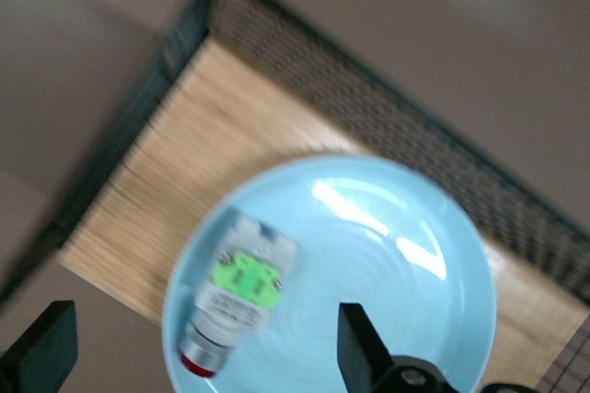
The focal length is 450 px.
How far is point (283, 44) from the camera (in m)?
0.176
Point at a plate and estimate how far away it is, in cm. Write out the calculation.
Position in the image: (387, 243)
Edges: (163, 327), (485, 254)
Size in the image = sqrt((485 - 163)^2 + (327 - 254)^2) = 330 px
Real size: about 17.6 cm
Distance from the camera = focal length * real size / size in the image = 450 * 17.6 / 330 = 24.0 cm
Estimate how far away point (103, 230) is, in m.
0.246
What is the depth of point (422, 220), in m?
0.241
